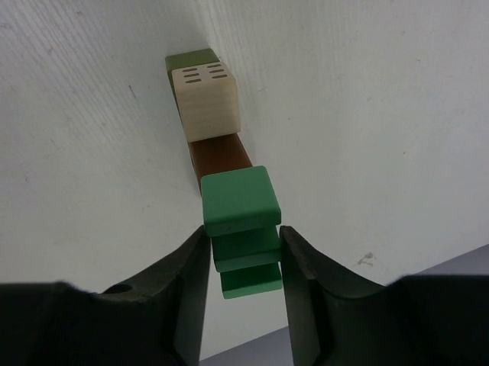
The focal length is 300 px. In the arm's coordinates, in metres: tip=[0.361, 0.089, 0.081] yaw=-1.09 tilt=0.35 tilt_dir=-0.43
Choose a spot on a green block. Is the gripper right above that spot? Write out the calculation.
Green block: at (239, 200)
Spot straight below the gripper: (247, 223)
Gap right in the picture ≈ -0.006 m
Gap up in the picture ≈ 0.027 m
Picture right, in the arm's axes = (cos(yaw), sin(yaw)) = (cos(-1.09), sin(-1.09)) = (0.462, -0.887)
Picture up, in the arm's axes = (-sin(yaw), cos(yaw)) = (0.887, 0.462)
Move = gap right × picture right + gap up × picture up = -0.006 × (0.462, -0.887) + 0.027 × (0.887, 0.462) = (0.021, 0.018) m
New position = tip + move = (0.361, 0.089) + (0.021, 0.018) = (0.382, 0.107) m
Distance to move = √(0.021² + 0.018²) = 0.028 m
Lined up (within 0.02 m)? 0.028 ≥ 0.02, so no
